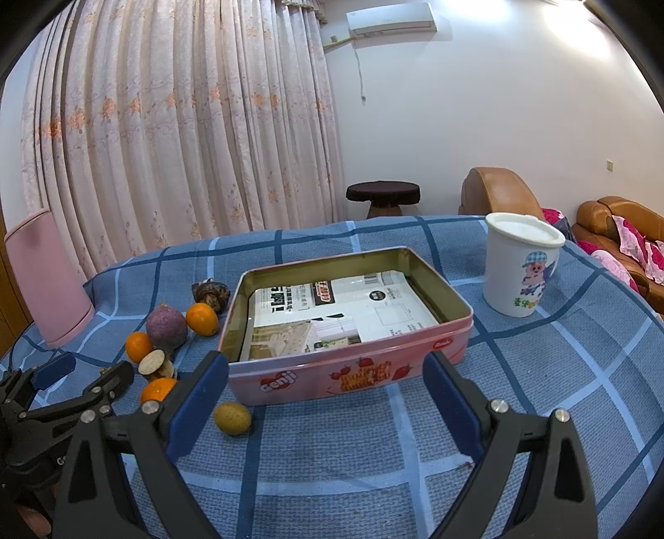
Distance from camera: which is greater, the yellow fruit near (233, 418) or the white lidded cup near (521, 270)? The white lidded cup.
distance from the white lidded cup near (521, 270) to the yellow fruit near (233, 418)? (in cm) A rough figure will do. Spell it out. Twenty-eight centimetres.
Checking: how far is pixel (473, 246) from my camera right now? (in cm) A rough figure will do. Spell it out. Thirty-one centimetres.
what's the real distance pixel (465, 203) to the stool near (383, 197)
(in cm) A rough figure will do. Spell it out. Sixty-four centimetres.
